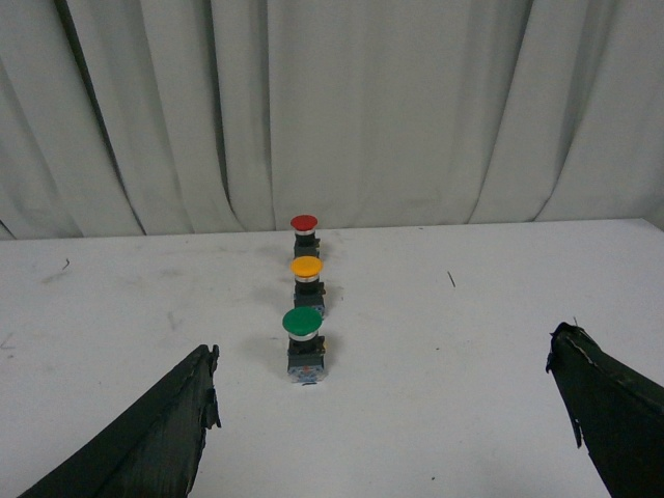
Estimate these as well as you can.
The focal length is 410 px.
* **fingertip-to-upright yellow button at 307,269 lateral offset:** 3.8 centimetres left
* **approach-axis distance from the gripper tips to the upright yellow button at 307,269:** 32.7 centimetres
